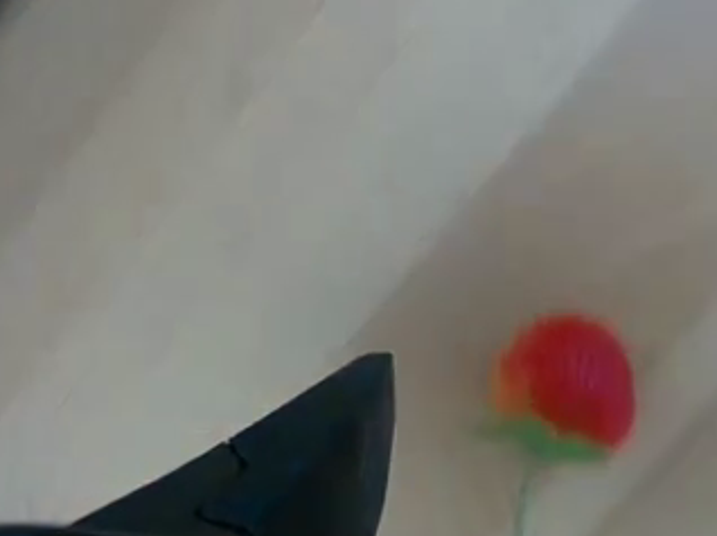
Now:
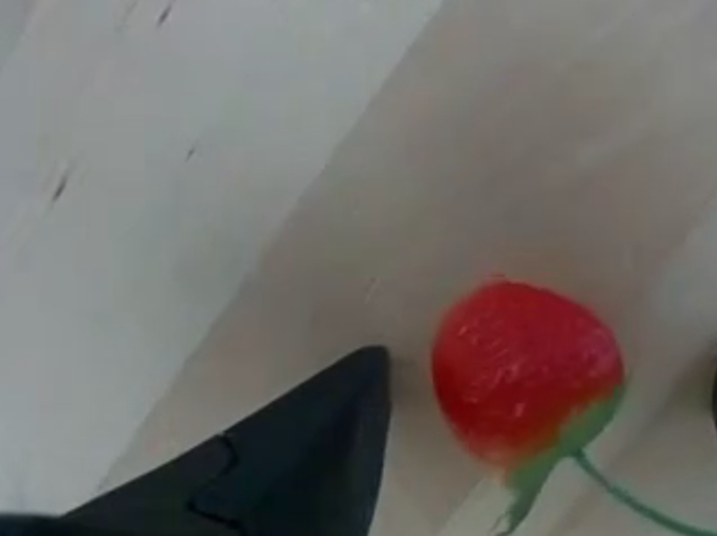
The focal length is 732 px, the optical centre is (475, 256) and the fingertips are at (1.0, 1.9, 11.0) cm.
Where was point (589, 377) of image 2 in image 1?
[609, 406]
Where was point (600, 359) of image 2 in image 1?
[619, 394]
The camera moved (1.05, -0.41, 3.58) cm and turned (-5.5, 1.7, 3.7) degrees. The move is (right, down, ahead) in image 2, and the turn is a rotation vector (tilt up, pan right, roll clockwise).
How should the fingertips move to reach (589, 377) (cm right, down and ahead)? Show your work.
Same point in image 1: (609, 406)
Lens distortion: small
Corrected for the turn = (609, 406) rotated by (5.5, -1.7, -3.7) degrees = (592, 325)
Shift in y = 325 − 377 = -52 px
Pixels from centre = 325 − 256 = 69 px
Depth = (focal length × move down − pixels from centre × move ahead) / shift = (732 × (-0.41) − 69 × 3.58) / (-52) = (-300.12 − 247.02) / (-52) = -547.14 / (-52) = 10.5 cm
Right of the camera = (x − centre x) × depth / focal length = (589 − 475) × 10.5 / 732 = 1.6 cm
Down from the camera = (y − centre y) × depth / focal length = (377 − 256) × 10.5 / 732 = 1.7 cm
From the fingertips = (right, down, depth) − fingertips = (1.6, 1.7, 10.5) − (1.0, 1.9, 11.0) = (0.6, -0.2, -0.5) cm
Between the fingers? yes
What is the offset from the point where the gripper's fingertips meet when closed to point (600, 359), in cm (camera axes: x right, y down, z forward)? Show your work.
Same point in image 1: (619, 394)
Lens distortion: small
Corrected for the turn = (619, 394) rotated by (5.5, -1.7, -3.7) degrees = (601, 313)
Shift in y = 313 − 359 = -46 px
Pixels from centre = 313 − 256 = 57 px
Depth = (focal length × move down − pixels from centre × move ahead) / shift = (732 × (-0.41) − 57 × 3.58) / (-46) = (-300.12 − 204.06) / (-46) = -504.18 / (-46) = 11.0 cm
Right of the camera = (x − centre x) × depth / focal length = (600 − 475) × 11.0 / 732 = 1.9 cm
Down from the camera = (y − centre y) × depth / focal length = (359 − 256) × 11.0 / 732 = 1.5 cm
From the fingertips = (right, down, depth) − fingertips = (1.9, 1.5, 11.0) − (1.0, 1.9, 11.0) = (0.9, -0.4, 0.0) cm
Between the fingers? yes
